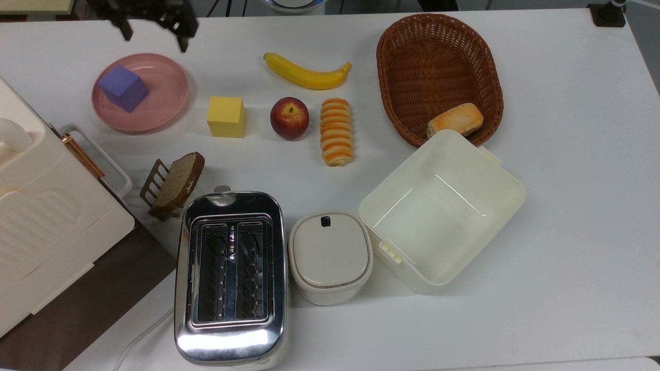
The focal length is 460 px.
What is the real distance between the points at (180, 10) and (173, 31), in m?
0.054
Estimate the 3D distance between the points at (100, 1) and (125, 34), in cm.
6.6
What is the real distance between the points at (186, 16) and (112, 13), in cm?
12.8
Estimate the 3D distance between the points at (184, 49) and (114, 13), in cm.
11.0
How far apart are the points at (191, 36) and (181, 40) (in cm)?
3.2
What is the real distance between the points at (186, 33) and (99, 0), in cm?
12.7
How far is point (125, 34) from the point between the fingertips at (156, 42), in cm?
4.7
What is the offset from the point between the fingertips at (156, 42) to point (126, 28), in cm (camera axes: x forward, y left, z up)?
-1.8, 4.0, 1.7
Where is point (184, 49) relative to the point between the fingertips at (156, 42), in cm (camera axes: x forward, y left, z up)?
-0.9, -4.8, -1.4
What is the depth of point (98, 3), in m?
0.667
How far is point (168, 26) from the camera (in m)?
0.679
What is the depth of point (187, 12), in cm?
67.0
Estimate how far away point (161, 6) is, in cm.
65.0
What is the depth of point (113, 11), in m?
0.698
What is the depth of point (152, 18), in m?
0.666
